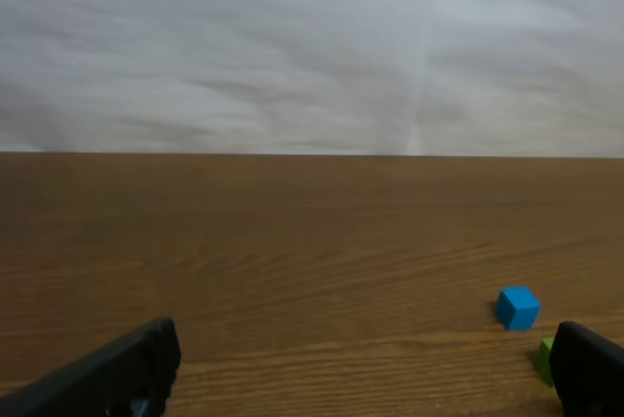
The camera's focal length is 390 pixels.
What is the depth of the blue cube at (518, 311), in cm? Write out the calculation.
Physical size ~ 3.8 cm
Edge pixels: (518, 286), (518, 329)
Size in the image = 329 - 286 = 43 px
Distance from the camera = focal length * physical size / size in the image = 390 * 3.8 / 43 = 34.5 cm
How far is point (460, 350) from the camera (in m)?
0.323
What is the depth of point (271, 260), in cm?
40.0
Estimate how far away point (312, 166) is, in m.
0.608
